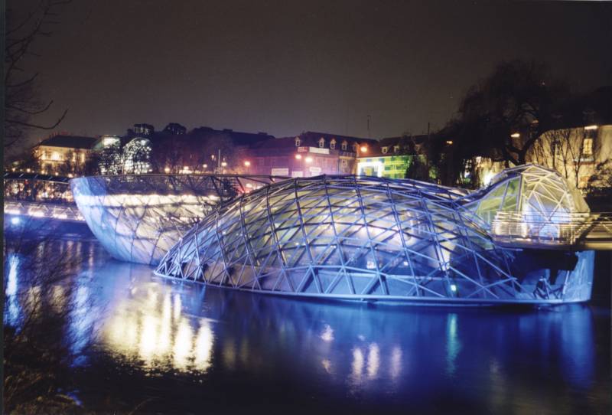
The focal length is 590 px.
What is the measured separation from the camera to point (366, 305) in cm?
2320

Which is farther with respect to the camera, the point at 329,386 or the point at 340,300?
the point at 340,300

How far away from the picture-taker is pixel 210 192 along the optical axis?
114 feet

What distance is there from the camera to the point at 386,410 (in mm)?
12453

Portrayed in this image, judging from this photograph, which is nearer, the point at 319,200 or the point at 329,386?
the point at 329,386

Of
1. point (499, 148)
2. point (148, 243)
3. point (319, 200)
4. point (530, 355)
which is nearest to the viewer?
point (530, 355)

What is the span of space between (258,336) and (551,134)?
31.1m

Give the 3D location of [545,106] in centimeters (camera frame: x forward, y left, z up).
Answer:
(3975, -1609, 675)

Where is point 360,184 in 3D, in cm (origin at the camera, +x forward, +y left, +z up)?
(2744, -253, 108)

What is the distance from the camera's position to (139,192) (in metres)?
34.0

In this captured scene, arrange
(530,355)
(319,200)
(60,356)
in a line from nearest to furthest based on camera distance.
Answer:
(60,356)
(530,355)
(319,200)

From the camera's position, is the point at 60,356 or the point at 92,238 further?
the point at 92,238

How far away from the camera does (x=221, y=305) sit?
23.2 meters

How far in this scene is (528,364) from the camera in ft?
52.6

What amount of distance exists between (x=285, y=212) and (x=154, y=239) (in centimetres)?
1085

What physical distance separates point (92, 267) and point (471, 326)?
2214cm

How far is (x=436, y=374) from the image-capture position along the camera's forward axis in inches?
587

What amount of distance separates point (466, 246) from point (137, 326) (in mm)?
12843

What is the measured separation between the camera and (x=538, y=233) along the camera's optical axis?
901 inches

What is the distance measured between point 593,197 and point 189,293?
26657 mm

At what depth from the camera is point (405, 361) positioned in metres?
15.9

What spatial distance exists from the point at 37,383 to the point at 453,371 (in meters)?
9.79

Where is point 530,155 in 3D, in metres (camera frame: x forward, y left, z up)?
(42.84, -16.23, 3.73)
